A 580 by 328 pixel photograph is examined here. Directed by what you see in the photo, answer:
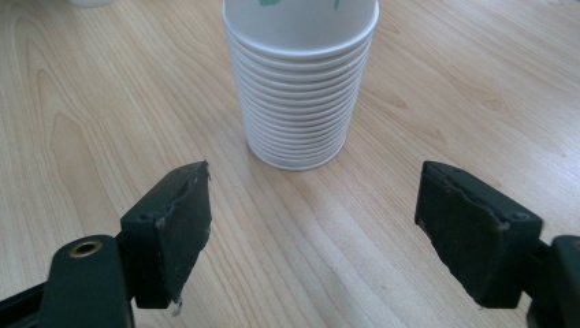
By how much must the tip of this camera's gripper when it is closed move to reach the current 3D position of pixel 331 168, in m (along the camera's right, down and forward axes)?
(0.020, -0.003, 0.089)

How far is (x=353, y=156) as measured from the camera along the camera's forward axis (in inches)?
8.11

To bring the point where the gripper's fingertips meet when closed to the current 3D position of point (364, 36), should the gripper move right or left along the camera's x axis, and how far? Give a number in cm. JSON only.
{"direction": "right", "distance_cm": 2.3}

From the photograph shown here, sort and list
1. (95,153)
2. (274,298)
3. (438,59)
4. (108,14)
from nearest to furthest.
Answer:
(274,298) < (95,153) < (438,59) < (108,14)

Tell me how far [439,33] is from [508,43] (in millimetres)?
60

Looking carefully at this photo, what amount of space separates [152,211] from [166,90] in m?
0.197

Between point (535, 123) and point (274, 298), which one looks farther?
point (535, 123)

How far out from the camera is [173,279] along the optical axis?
70mm

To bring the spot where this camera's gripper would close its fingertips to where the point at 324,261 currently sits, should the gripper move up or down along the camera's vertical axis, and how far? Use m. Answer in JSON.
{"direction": "down", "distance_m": 0.049}

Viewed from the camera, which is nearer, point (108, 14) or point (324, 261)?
point (324, 261)

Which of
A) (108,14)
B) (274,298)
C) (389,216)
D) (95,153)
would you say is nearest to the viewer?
(274,298)

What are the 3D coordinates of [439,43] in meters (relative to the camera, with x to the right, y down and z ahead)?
(0.136, -0.110, 0.268)

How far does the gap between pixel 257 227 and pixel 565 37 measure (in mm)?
326

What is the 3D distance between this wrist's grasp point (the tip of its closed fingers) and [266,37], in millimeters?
60

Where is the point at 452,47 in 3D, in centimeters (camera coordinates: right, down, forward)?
(14.6, -10.5, 26.5)

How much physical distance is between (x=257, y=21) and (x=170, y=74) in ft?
0.529

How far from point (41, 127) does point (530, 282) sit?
0.289 metres

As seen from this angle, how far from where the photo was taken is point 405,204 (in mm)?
187

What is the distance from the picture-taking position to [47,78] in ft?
0.808

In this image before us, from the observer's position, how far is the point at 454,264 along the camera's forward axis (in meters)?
0.080

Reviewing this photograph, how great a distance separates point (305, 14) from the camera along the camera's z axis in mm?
109

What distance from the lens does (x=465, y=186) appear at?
0.077 m

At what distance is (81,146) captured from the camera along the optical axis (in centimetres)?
21.1

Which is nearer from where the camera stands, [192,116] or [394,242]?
[394,242]

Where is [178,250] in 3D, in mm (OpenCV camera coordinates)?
(-27, 22, 73)

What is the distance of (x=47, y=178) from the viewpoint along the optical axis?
0.650ft

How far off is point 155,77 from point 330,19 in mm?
186
